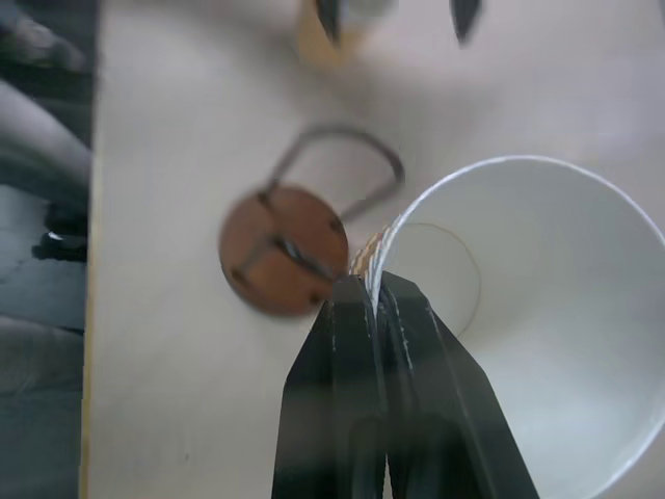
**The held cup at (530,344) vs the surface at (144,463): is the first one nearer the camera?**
Yes.

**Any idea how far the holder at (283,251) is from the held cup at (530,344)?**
About 21.8 centimeters.

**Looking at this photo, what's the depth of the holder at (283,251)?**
About 32.4 centimeters.

